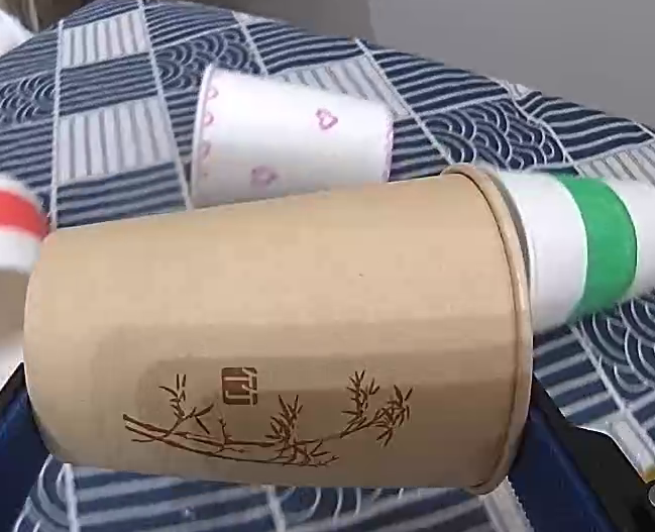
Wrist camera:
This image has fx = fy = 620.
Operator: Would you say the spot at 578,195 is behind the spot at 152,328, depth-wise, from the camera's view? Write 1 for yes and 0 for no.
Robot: 1
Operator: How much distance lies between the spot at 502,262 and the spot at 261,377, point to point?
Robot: In the real scene, the spot at 502,262 and the spot at 261,377 are separated by 4.3 cm, point to point.
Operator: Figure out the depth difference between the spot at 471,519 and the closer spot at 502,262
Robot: The front-to-back separation from the spot at 502,262 back to the spot at 471,519 is 10.8 cm.
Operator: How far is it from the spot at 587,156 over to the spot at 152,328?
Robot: The actual distance between the spot at 587,156 and the spot at 152,328 is close to 32.2 cm.
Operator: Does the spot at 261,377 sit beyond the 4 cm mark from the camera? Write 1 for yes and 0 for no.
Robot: 1
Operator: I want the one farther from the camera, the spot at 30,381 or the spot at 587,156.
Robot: Of the two, the spot at 30,381 and the spot at 587,156, the farther is the spot at 587,156.
